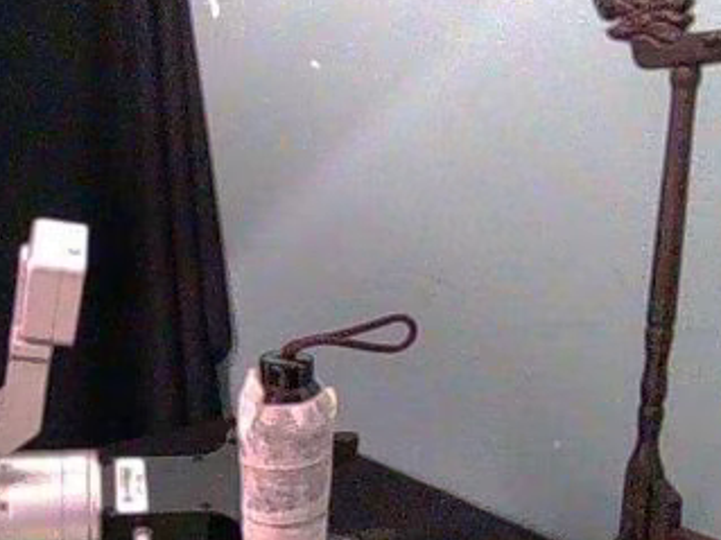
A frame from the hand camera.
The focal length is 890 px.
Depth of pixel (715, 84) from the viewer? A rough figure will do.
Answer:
0.57 meters.
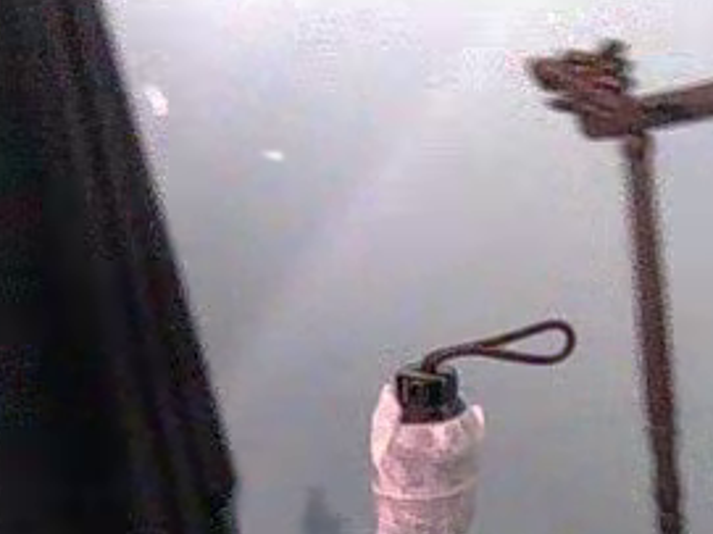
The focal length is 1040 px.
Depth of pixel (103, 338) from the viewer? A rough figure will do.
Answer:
1.02 meters.
